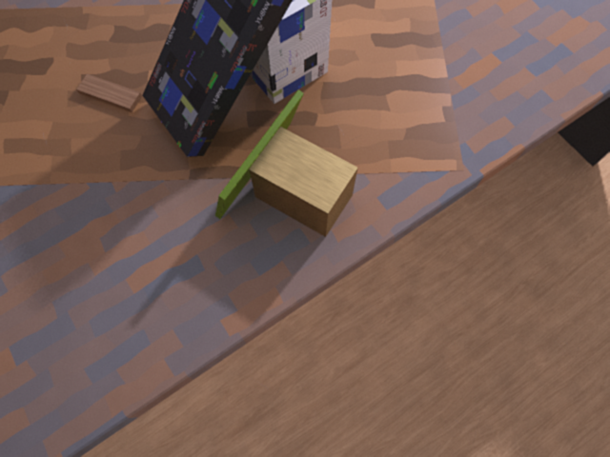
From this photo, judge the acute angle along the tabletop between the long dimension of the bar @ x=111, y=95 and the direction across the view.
about 22°
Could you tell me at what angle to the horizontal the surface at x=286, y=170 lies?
about 0°
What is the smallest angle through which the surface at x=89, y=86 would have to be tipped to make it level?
about 0°
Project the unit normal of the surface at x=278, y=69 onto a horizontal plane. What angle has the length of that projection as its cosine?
about 0°
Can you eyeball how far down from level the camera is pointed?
about 68°
